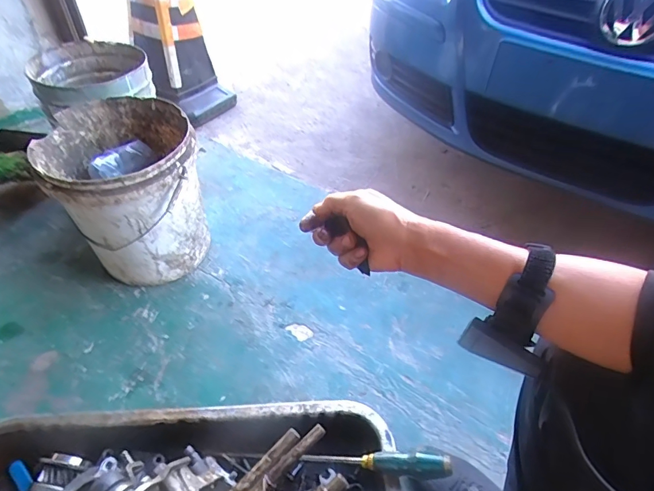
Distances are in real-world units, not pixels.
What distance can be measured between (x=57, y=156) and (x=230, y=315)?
18.48 inches

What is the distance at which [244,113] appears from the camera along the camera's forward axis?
5.333 ft

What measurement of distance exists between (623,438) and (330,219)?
31.1 cm

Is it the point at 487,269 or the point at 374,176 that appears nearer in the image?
the point at 487,269

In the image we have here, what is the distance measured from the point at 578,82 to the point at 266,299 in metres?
0.866

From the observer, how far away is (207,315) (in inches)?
35.62

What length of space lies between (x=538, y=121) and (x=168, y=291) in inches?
36.93

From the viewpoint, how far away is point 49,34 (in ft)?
4.158

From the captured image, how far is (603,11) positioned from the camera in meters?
0.890

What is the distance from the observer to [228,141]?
59.02 inches

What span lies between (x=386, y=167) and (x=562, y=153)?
1.951ft

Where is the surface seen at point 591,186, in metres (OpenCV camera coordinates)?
(0.643, -0.144, 1.030)

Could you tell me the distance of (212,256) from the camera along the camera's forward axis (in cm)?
100.9

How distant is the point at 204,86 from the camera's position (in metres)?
1.522

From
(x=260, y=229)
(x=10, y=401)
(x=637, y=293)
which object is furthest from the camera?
(x=260, y=229)

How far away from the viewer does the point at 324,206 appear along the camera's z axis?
0.431m

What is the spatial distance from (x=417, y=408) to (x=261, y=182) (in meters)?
0.722

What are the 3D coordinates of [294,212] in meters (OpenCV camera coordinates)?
(-0.088, -0.088, 1.127)

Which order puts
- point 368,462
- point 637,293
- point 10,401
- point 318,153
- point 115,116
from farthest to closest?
1. point 318,153
2. point 115,116
3. point 10,401
4. point 368,462
5. point 637,293

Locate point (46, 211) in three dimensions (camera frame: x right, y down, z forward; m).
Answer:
(-0.689, -0.082, 1.040)

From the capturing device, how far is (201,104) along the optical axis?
1.528 meters

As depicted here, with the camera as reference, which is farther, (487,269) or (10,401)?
(10,401)

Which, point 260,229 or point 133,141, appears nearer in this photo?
point 133,141
